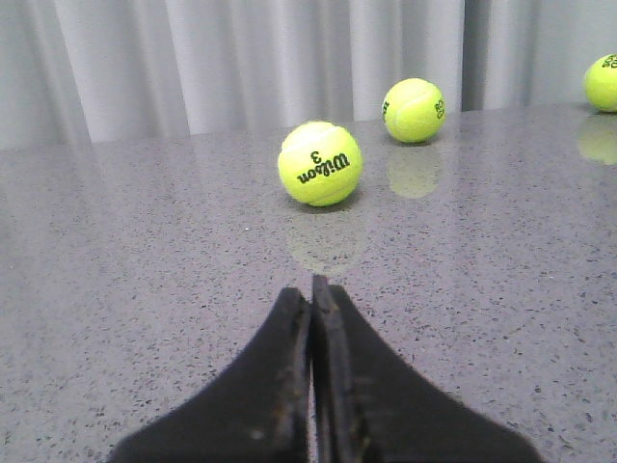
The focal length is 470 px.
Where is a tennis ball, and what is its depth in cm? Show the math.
Position in the image: (320, 158)
Edge pixels: (278, 163), (362, 163)
Size in pixels = 362 − 278 = 84 px
Physical size ≈ 6.7 cm
Depth = focal length × physical size / size in pixels = 470 × 6.7 / 84 = 37.5 cm
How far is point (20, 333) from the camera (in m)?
0.272
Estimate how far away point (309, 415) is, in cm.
18.2
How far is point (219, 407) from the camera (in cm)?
6.5
